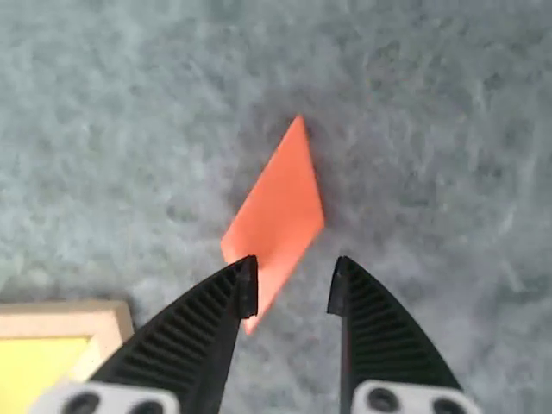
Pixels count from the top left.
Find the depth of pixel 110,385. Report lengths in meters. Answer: 0.076 m.
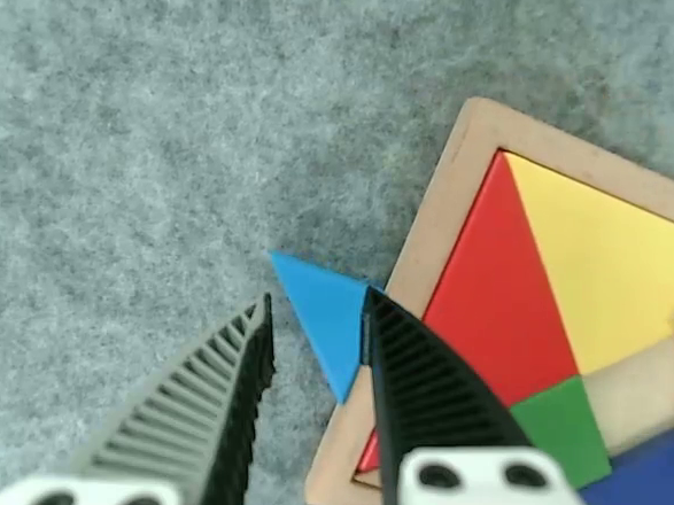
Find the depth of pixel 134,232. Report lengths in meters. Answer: 0.135 m.
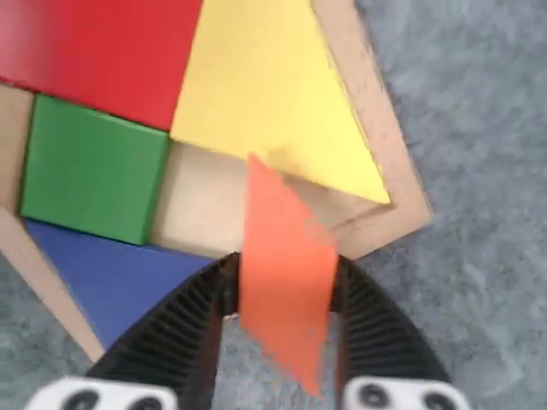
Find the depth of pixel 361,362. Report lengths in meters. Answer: 0.084 m.
